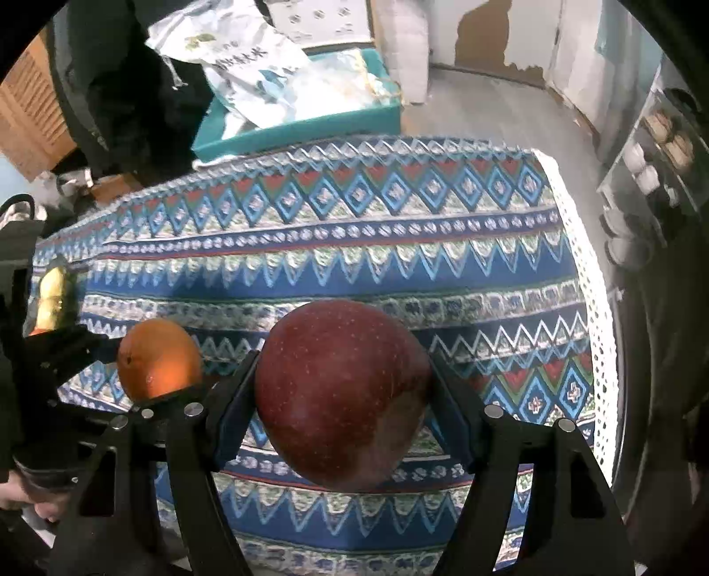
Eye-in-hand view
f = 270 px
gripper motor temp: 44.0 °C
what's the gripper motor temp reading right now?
44.0 °C
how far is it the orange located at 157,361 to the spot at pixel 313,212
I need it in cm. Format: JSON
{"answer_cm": 19.2}
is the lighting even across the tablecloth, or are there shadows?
uneven, some shadowed areas
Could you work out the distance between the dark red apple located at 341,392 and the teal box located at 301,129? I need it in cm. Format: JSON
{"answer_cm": 39.7}
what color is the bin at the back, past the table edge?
The bin is teal.
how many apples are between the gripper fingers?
just one
